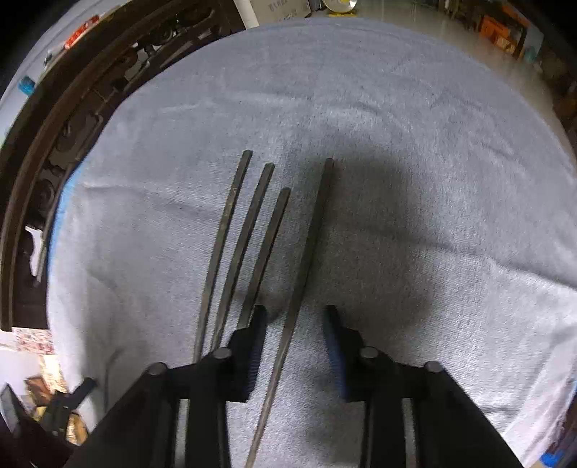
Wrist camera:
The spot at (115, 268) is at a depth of 16 cm.
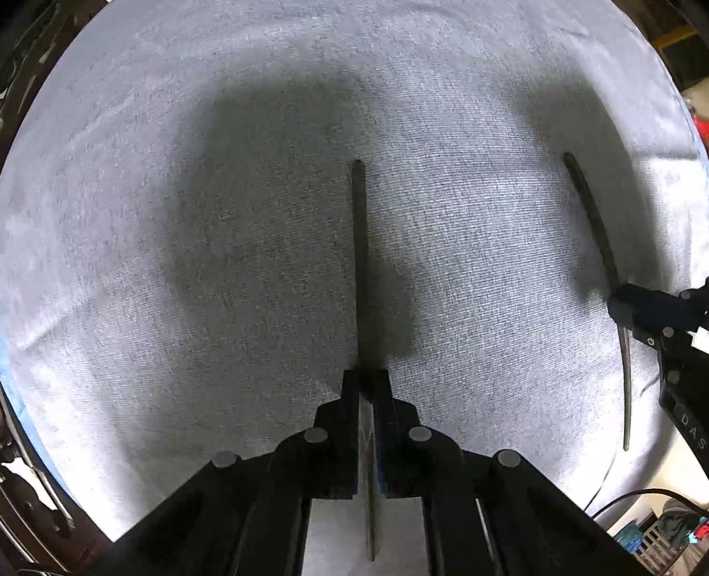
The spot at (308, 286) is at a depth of 11 cm.
